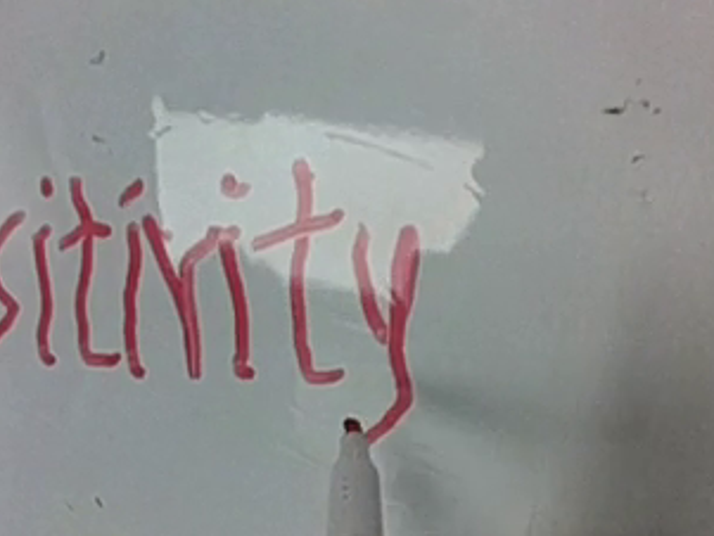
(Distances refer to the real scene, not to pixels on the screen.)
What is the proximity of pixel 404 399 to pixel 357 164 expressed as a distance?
46 millimetres

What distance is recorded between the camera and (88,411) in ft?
0.567

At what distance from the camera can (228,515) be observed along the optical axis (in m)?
0.171

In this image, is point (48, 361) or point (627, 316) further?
point (48, 361)

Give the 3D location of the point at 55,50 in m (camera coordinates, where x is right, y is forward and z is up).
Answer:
(-0.063, 0.159, 0.045)

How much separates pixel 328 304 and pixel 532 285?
0.039 m

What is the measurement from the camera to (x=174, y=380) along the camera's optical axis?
0.549 feet

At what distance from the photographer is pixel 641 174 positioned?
0.142 meters

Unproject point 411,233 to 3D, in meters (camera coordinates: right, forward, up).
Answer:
(0.010, 0.152, 0.006)

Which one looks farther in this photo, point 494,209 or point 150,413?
point 150,413

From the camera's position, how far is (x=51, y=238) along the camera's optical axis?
0.167 m

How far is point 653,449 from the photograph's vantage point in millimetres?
150

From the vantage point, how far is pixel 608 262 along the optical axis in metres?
0.146

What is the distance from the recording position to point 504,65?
5.62 inches

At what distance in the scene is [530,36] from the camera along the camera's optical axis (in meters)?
0.141

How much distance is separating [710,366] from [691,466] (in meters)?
0.021

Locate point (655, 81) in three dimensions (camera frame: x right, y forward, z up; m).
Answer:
(0.054, 0.138, 0.033)

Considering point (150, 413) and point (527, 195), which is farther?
point (150, 413)

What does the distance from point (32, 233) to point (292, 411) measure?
0.224 feet

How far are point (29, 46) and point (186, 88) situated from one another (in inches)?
1.50

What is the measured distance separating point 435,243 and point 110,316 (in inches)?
2.76
